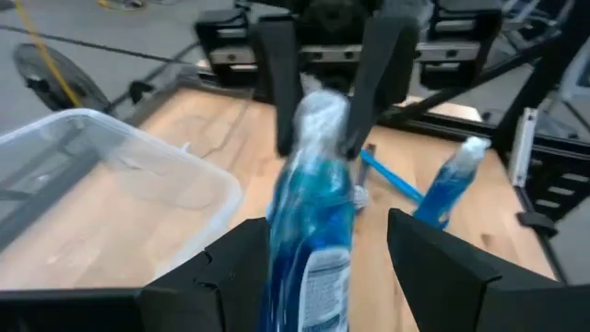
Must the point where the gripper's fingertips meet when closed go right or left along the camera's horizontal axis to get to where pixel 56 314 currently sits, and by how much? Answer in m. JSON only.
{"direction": "left", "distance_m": 0.040}

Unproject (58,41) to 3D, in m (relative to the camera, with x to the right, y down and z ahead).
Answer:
(-2.207, -1.182, 2.730)

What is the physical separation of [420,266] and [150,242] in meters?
0.396

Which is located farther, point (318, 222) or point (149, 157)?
point (149, 157)

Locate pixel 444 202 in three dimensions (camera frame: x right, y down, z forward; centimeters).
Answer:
(19.7, 4.5, 39.6)

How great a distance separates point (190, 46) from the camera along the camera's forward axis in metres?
2.915

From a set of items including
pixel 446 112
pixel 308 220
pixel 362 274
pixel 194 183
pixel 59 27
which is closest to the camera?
pixel 308 220

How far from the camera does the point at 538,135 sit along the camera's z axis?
656 mm

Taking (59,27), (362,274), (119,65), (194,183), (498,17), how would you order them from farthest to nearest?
(59,27), (119,65), (362,274), (194,183), (498,17)

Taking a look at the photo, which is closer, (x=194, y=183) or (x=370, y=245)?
(x=194, y=183)

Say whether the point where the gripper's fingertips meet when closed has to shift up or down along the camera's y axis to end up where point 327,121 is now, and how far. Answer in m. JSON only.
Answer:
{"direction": "up", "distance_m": 0.042}

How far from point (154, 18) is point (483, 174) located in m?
3.824

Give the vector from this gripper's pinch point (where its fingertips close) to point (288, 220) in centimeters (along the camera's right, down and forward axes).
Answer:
(-1.4, 0.3, 1.8)

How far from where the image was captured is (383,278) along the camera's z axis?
0.390 metres

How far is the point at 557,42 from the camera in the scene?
49.2 centimetres

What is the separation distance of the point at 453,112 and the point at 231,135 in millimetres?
532

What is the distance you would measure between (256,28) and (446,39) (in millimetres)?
112

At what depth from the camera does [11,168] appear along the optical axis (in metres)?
0.312

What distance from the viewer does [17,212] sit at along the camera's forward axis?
387 millimetres

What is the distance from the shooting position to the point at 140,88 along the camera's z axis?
630 millimetres

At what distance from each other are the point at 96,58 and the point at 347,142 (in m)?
3.154

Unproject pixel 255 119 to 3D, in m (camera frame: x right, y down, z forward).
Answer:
(-0.088, -0.104, 0.631)

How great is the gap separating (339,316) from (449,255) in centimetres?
7.9

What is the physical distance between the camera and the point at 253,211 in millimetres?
452

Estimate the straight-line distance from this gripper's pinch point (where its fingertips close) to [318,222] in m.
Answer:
0.020

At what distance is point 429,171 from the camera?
1.839 feet

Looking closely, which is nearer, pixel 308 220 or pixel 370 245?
pixel 308 220
